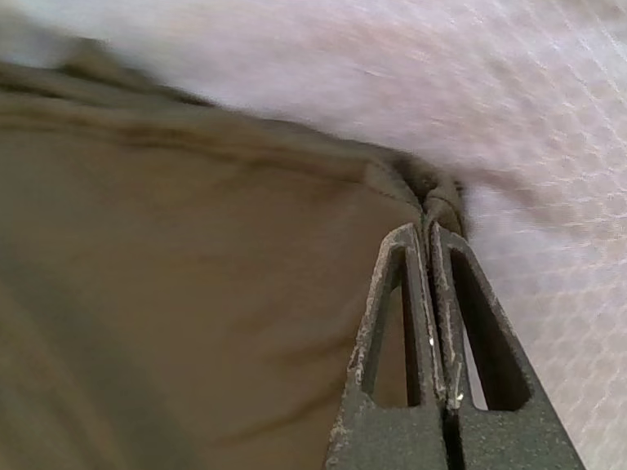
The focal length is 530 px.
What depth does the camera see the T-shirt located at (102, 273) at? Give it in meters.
0.221 meters
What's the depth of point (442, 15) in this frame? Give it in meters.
0.175 meters
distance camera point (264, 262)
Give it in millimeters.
193 millimeters
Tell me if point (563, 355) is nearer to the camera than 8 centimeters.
no
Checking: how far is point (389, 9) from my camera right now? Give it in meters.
0.182 meters
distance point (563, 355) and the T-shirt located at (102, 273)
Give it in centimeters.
17.7 centimeters
